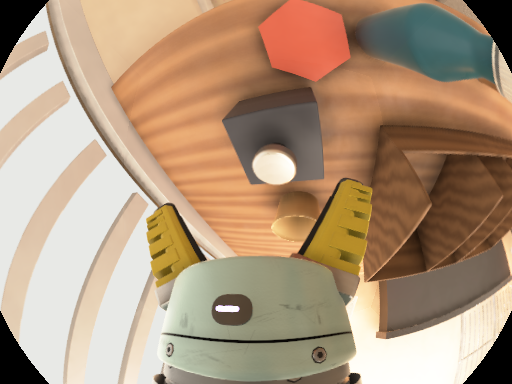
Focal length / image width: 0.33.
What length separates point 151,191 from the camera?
316 mm

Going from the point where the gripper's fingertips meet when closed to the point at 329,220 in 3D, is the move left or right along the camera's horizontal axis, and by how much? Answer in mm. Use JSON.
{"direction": "right", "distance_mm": 34}

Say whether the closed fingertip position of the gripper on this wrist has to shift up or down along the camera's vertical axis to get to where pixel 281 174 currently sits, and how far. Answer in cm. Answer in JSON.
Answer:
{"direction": "up", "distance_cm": 2.7}

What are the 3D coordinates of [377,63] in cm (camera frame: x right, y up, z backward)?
(13.2, 13.9, -11.3)

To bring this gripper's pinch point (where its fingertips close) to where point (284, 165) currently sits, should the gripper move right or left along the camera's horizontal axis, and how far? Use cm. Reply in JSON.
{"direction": "right", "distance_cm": 2.4}

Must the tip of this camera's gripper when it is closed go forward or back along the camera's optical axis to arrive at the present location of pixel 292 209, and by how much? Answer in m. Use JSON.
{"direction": "forward", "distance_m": 0.139}

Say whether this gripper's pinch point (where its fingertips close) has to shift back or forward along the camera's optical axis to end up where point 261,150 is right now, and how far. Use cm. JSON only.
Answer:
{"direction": "forward", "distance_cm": 2.1}

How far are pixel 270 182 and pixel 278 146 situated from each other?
37 mm

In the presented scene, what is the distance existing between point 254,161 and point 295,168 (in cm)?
3.6

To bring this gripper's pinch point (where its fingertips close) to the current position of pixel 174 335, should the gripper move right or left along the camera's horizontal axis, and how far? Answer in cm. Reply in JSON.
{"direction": "left", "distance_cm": 2.0}

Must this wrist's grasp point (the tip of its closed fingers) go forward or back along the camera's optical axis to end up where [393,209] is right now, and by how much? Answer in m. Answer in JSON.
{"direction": "forward", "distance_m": 0.033}

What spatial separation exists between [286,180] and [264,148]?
0.117 ft

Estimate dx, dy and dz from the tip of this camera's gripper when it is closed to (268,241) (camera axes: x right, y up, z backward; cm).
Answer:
(3.5, -12.5, -33.9)

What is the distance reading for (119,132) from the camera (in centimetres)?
21.5

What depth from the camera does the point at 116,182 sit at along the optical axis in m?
0.229

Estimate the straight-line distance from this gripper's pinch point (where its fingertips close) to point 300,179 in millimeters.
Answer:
90

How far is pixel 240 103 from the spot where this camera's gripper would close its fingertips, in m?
0.129

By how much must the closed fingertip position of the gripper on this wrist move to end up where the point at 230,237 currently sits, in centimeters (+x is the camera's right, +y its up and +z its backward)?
(-7.5, -12.3, -37.0)

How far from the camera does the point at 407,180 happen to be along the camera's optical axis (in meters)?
0.116

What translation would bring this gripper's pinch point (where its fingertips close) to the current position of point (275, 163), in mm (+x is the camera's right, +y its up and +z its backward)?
(16, 35, -22)
